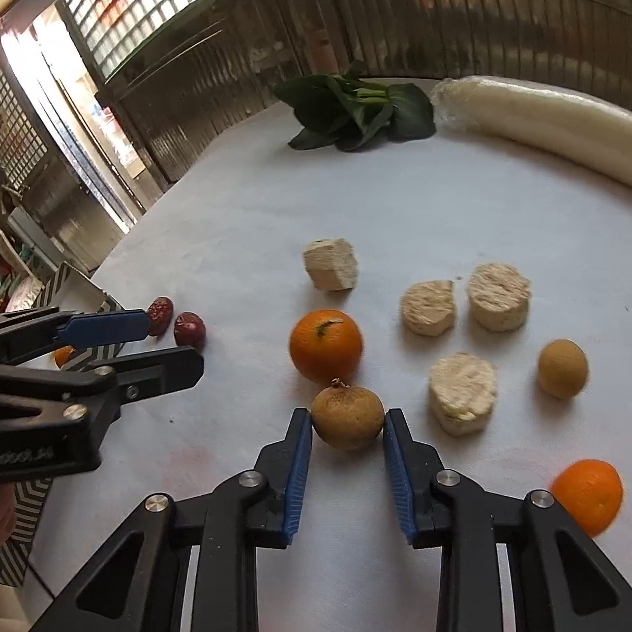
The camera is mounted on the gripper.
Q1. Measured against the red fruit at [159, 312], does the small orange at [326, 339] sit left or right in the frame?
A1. right

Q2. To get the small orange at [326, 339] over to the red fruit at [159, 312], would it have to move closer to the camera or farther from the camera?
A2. farther

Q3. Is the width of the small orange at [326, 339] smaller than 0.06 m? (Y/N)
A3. Y

